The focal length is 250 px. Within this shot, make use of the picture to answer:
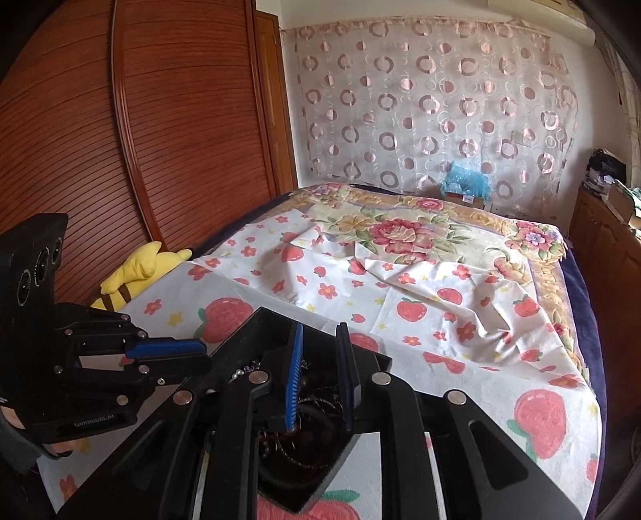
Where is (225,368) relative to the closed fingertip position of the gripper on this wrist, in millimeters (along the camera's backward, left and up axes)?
(-64, 83, -50)

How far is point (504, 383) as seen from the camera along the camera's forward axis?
172 mm

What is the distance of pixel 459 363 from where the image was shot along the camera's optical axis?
20.4 cm

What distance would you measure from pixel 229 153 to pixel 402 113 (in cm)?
131.2

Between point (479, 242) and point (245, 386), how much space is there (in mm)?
1038

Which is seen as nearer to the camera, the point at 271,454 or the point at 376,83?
the point at 271,454

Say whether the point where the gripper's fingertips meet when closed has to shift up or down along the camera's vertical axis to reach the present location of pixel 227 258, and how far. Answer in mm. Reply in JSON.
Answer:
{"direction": "up", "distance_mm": 72}

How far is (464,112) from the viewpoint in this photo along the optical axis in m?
1.256

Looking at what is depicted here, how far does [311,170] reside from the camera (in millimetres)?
2178

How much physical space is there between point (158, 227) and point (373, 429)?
96.2cm

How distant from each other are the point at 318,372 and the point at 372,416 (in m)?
0.147

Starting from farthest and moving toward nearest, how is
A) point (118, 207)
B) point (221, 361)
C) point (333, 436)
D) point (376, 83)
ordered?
point (376, 83)
point (118, 207)
point (221, 361)
point (333, 436)

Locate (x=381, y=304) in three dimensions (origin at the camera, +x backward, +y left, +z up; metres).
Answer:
(-0.634, -0.165, -0.091)

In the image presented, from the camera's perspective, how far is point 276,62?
154.5 centimetres

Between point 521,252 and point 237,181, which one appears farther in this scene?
point 237,181

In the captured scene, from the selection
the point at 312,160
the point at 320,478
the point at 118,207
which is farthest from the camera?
the point at 312,160

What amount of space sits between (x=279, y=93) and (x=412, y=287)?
6.533ft

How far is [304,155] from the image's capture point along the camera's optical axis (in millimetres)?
2115

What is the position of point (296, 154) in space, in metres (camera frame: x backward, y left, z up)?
(-2.149, 0.218, 1.086)

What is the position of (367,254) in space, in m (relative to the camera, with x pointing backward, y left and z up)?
(-0.841, -0.168, 0.053)

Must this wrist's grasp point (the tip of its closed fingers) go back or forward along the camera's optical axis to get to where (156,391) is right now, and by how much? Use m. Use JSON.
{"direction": "forward", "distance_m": 0.076}

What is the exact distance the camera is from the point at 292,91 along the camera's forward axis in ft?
5.788

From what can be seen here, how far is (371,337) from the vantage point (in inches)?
9.75

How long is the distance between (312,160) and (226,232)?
1.447 metres

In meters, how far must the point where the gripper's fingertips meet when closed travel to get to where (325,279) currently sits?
0.552

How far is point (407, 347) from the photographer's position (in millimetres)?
232

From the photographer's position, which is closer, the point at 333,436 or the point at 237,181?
the point at 333,436
